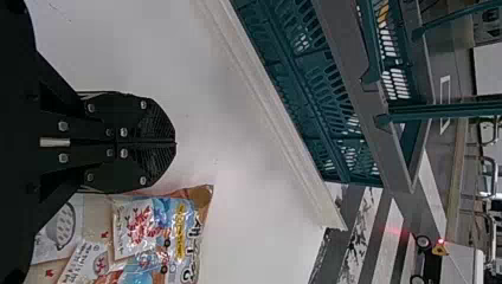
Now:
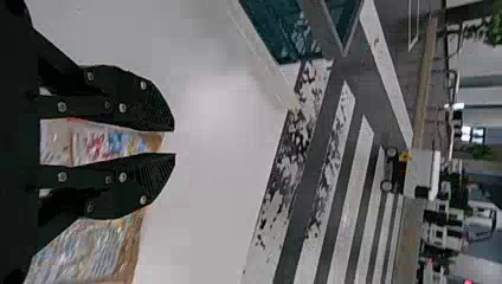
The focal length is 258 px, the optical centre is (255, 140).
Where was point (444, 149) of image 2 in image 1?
[483, 243]
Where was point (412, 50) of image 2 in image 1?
[444, 133]
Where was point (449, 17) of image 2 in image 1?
[481, 105]
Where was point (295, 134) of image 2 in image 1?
hidden
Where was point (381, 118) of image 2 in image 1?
[412, 203]
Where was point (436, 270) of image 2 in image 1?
out of view
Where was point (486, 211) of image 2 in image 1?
out of view
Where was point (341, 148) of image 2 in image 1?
[367, 233]
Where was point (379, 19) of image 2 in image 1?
hidden
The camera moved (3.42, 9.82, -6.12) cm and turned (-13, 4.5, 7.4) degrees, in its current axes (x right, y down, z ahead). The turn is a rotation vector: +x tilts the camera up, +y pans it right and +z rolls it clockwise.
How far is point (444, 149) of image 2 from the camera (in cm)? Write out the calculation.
Match in image 1: (483, 243)
Lens distortion: small
Without the rotation = (483, 243) rotated by (13, -4.5, -7.4) degrees = (446, 151)
Shift in x = 446 - 444 = 2 px, too small to triangulate
Depth: about 854.1 cm
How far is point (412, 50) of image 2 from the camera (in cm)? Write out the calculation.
Match in image 1: (444, 133)
Lens distortion: small
Without the rotation = (444, 133) rotated by (13, -4.5, -7.4) degrees = (415, 52)
Shift in x = 415 - 412 = 3 px, too small to triangulate
Depth: about 527.5 cm
